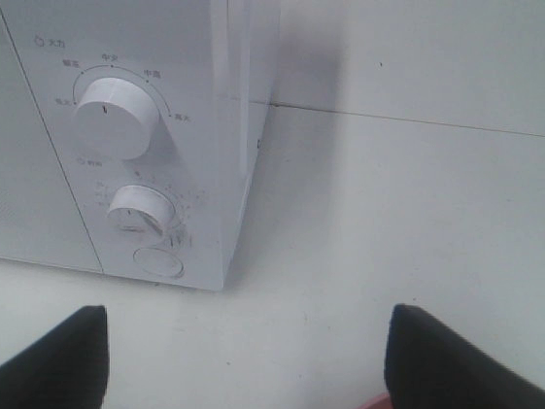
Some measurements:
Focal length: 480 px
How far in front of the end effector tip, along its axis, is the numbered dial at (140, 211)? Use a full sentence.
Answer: Moving straight along its axis, the tool tip reaches the level of the numbered dial at (140, 211) after 0.159 m.
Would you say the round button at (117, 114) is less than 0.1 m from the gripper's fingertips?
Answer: No.
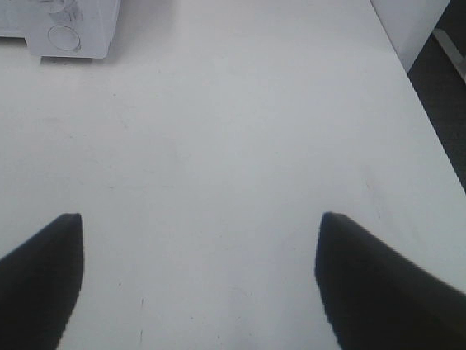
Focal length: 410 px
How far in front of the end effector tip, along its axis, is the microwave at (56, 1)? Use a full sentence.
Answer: Moving straight along its axis, the tool tip reaches the level of the microwave after 0.356 m.
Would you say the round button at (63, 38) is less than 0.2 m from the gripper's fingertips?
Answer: No.
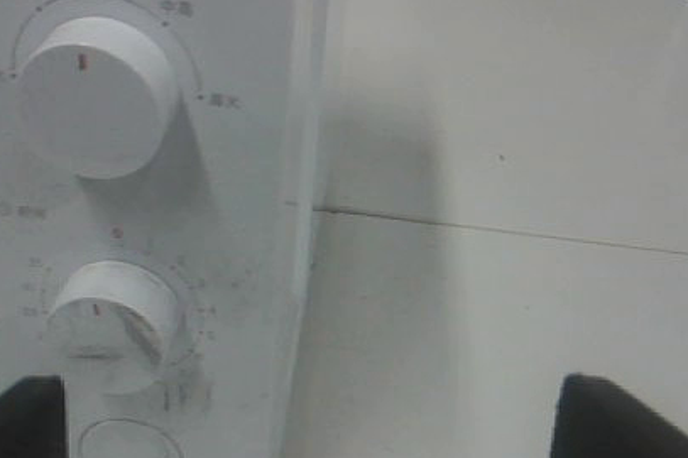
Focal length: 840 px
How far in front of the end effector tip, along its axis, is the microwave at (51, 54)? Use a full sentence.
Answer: Moving straight along its axis, the tool tip reaches the level of the microwave after 0.098 m.
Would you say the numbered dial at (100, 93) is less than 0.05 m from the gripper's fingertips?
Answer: No.
